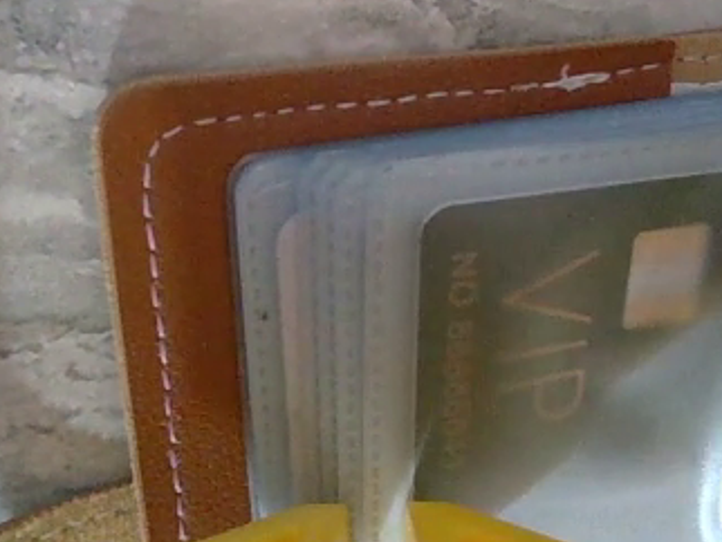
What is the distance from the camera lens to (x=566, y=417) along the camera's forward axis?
9.1cm

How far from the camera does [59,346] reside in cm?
8.3

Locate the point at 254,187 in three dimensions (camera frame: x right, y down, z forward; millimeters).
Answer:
(-9, -7, 76)

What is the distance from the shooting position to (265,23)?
76 mm

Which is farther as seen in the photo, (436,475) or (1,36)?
(436,475)

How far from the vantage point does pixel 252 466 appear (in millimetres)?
90

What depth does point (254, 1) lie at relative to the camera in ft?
0.24

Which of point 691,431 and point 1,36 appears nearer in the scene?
point 1,36

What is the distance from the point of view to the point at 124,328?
0.08 metres

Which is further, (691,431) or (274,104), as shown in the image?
(691,431)

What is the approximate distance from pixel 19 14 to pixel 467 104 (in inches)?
1.56

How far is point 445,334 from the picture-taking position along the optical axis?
0.08m

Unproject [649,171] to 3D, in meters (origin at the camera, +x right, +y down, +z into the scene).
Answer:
(0.027, -0.009, 0.082)

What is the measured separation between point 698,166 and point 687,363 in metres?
0.02

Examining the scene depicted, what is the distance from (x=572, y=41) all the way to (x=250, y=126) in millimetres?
35

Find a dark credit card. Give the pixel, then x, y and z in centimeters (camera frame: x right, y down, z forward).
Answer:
[619,328], at (2.6, 0.6, 8.8)

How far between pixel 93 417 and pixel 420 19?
0.163ft

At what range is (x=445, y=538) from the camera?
0.263 ft
